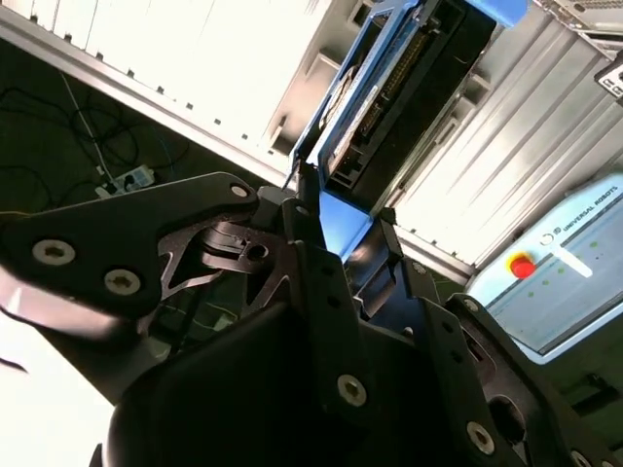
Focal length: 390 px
Operator: So how far is the spot at pixel column 250, row 226 from the spot at pixel column 398, row 36, in centimeters?
Robot: 8.1
Operator: Which of the two, the spot at pixel column 553, row 166 or the spot at pixel column 398, row 36, is further from the camera?
Robot: spot at pixel column 553, row 166
Operator: Find the distance between the spot at pixel column 129, row 179 and the spot at pixel column 620, row 378. Give it in centimeters.
Robot: 237.6
Operator: What's the straight distance from the spot at pixel column 362, row 442 over to the spot at pixel column 422, row 31, in centimeters?
Robot: 11.7
Operator: Does the spot at pixel column 620, row 378 lie farther from the camera than the spot at pixel column 422, row 31? True or false?
Robot: True
Operator: Tell me which of the spot at pixel column 250, row 226 and the spot at pixel column 362, row 442 sits nearer to the lens.
Robot: spot at pixel column 362, row 442
